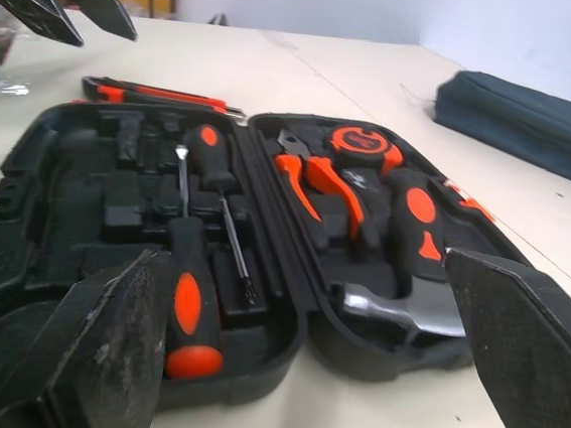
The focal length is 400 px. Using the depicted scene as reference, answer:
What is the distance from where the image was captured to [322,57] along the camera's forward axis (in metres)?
0.65

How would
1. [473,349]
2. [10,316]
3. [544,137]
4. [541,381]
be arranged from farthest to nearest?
[544,137], [10,316], [473,349], [541,381]

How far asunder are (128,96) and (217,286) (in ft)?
0.80

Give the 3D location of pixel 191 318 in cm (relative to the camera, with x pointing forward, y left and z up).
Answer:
(15.2, 3.6, -4.0)

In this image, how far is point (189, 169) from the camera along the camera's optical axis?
256mm

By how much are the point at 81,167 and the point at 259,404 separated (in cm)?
19.1

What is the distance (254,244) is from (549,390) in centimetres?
16.0

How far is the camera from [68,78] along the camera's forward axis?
398 millimetres

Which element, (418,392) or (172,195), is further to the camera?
(172,195)

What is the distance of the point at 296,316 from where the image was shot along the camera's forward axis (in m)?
0.17

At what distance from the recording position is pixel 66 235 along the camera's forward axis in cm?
20.7

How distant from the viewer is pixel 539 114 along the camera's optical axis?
0.43 m

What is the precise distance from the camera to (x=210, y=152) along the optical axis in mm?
263

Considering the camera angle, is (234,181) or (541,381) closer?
(541,381)

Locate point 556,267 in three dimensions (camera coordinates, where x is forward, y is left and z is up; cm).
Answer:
(29.0, -20.1, -4.0)

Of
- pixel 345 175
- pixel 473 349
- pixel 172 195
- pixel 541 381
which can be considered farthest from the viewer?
pixel 345 175

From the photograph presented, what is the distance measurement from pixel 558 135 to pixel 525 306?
452 mm

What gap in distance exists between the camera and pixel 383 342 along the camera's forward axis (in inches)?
7.24

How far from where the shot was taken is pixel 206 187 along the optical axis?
0.782ft

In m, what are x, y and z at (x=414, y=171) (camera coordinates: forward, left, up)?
(0.300, -0.098, 0.032)

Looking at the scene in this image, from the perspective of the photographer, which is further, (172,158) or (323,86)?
(323,86)

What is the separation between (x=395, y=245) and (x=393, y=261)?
0.01 meters

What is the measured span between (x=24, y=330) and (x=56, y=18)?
0.706 feet
